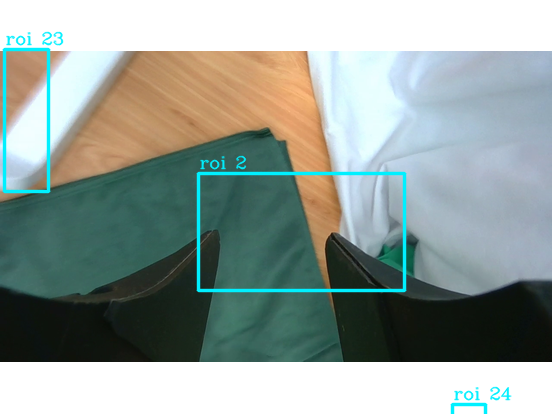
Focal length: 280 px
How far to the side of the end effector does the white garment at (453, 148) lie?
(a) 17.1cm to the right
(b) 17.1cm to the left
a
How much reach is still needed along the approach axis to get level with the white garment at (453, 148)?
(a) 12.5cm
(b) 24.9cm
a
